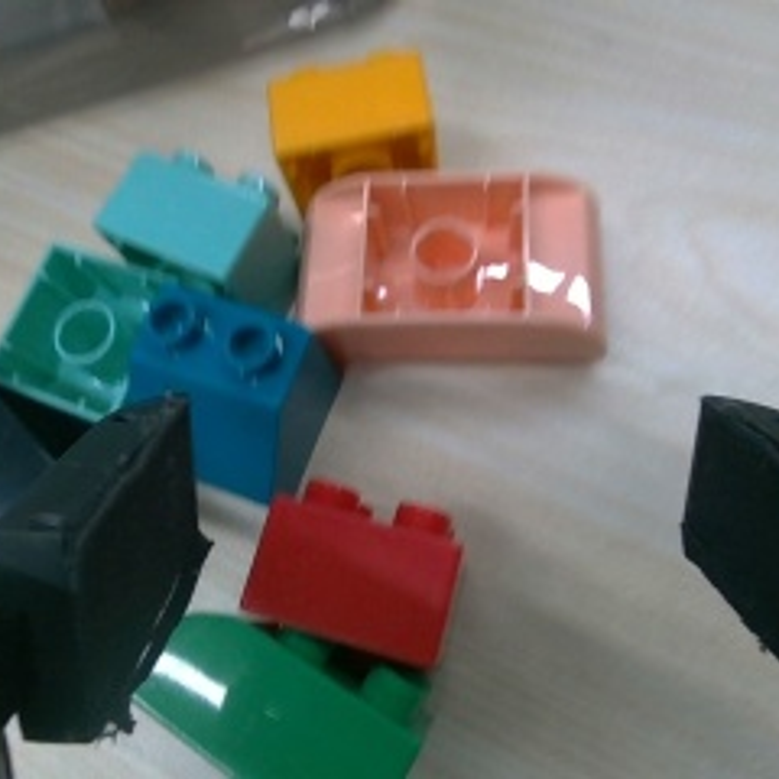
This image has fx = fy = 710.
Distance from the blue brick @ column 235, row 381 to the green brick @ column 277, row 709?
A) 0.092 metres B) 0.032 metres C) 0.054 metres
C) 0.054 metres
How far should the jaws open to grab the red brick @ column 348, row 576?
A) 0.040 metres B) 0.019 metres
B) 0.019 metres
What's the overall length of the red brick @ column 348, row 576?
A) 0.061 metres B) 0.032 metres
B) 0.032 metres
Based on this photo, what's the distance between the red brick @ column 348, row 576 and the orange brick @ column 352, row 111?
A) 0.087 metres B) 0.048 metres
A) 0.087 metres
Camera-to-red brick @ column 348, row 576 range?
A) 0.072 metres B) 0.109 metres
B) 0.109 metres
